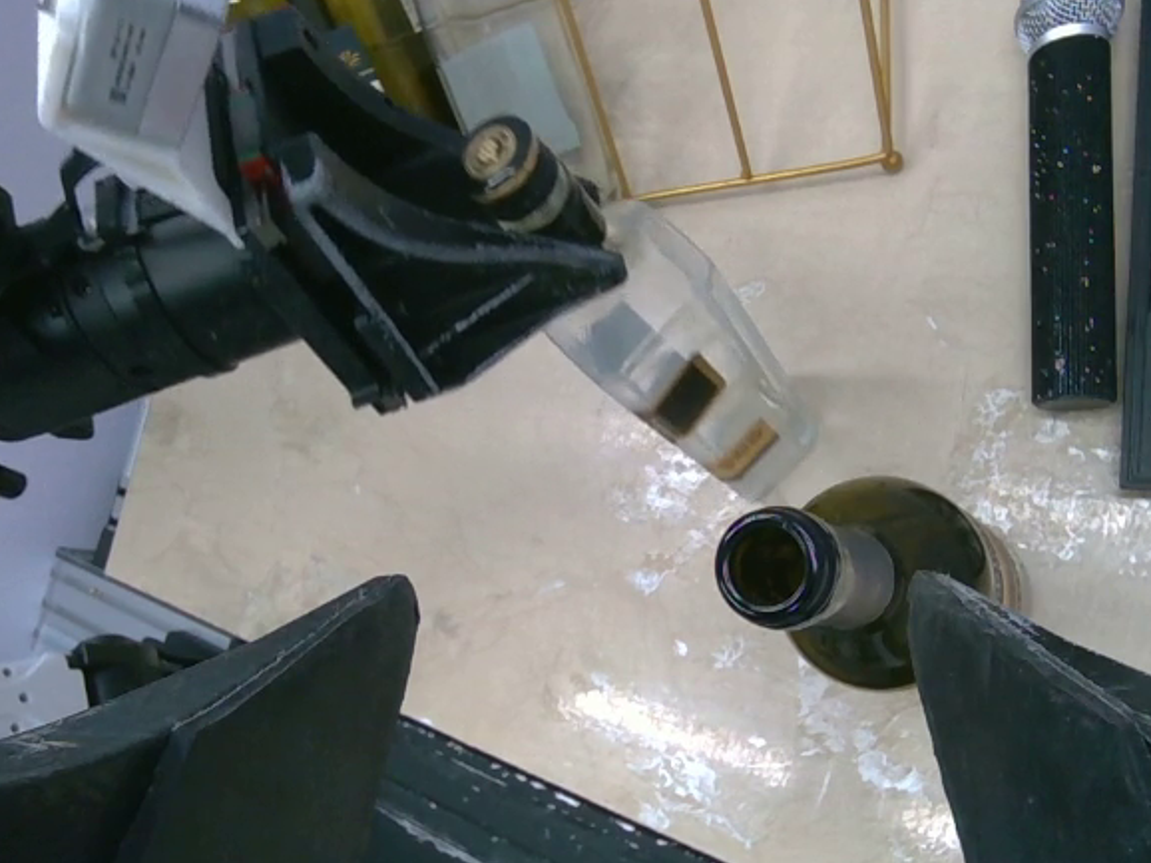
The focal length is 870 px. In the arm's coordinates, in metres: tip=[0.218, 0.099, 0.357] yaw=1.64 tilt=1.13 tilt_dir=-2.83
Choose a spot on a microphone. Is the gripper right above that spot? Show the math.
Microphone: pixel (1060, 224)
Going straight down, the gripper lands at: (874, 672)
Error right in the image ≈ 0.073 m
Error up in the image ≈ 0.219 m
Image right, in the arm's axes = (cos(yaw), sin(yaw)) = (cos(1.64), sin(1.64)) = (-0.069, 0.998)
Image up, in the arm's axes = (-sin(yaw), cos(yaw)) = (-0.998, -0.069)
Move = error right · image right + error up · image up = 0.073 · (-0.069, 0.998) + 0.219 · (-0.998, -0.069) = (-0.224, 0.058) m
New position = tip + move = (0.218, 0.099) + (-0.224, 0.058) = (-0.006, 0.157) m
Length of the move = √((-0.224)² + 0.058²) = 0.231 m
Lined up (within 0.02 m)? 0.231 ≥ 0.02, so no
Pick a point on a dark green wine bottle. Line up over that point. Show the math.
Dark green wine bottle: pixel (819, 563)
Going straight down, the gripper lands at: (874, 672)
Error right in the image ≈ 0.014 m, ignoring height (the point only appears left of the landing spot because of the viewpoint)
Error up in the image ≈ 0.019 m
Image right, in the arm's axes = (cos(yaw), sin(yaw)) = (cos(1.64), sin(1.64)) = (-0.069, 0.998)
Image up, in the arm's axes = (-sin(yaw), cos(yaw)) = (-0.998, -0.069)
Move = error right · image right + error up · image up = 0.014 · (-0.069, 0.998) + 0.019 · (-0.998, -0.069) = (-0.020, 0.013) m
New position = tip + move = (0.218, 0.099) + (-0.020, 0.013) = (0.198, 0.112) m
Length of the move = √((-0.020)² + 0.013²) = 0.024 m
Lined up to begin with (within 0.02 m)? 0.024 ≥ 0.02, so no
